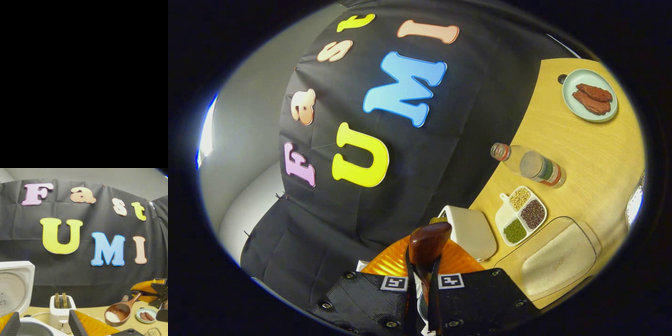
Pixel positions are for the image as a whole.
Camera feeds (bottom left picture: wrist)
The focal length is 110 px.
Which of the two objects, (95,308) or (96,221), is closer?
(95,308)

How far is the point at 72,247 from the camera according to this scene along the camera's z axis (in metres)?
0.920

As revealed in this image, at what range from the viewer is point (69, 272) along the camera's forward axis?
902 mm

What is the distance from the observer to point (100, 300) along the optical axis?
976 millimetres

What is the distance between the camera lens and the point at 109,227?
1.037m

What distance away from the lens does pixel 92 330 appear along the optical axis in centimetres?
8.6

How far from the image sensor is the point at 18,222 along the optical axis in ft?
2.617

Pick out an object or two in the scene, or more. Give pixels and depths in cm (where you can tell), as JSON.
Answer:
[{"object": "wooden counter", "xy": [133, 325]}, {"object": "toaster", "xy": [62, 312], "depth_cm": 45.4}, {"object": "wooden spoon", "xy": [119, 312]}]

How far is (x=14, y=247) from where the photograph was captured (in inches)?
30.07

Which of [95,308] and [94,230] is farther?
[94,230]

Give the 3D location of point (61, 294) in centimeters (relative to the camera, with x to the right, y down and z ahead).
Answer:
(-18.0, 41.6, 87.3)

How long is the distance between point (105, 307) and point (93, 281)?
281 mm

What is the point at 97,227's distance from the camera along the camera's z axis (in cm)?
100.3

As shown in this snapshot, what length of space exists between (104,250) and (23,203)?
0.884 metres

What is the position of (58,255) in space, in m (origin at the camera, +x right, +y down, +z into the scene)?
(-0.205, 0.028, 0.880)

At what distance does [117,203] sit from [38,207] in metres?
0.835

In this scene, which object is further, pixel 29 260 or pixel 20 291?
pixel 29 260

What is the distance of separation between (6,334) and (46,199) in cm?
110.1
